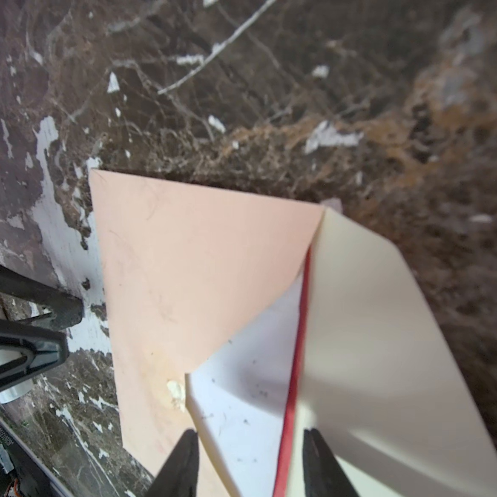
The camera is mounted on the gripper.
Prompt: alignment move for the envelope (centimeters)? Leave out the unit. Use signs: + is right and up.
Response: (+1.0, +2.3)

